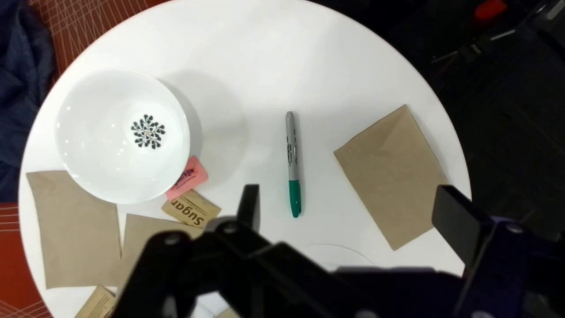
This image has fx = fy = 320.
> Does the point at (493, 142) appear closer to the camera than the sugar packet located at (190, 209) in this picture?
No.
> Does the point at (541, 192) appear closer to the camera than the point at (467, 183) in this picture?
No.
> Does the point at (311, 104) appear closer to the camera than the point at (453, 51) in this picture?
Yes.
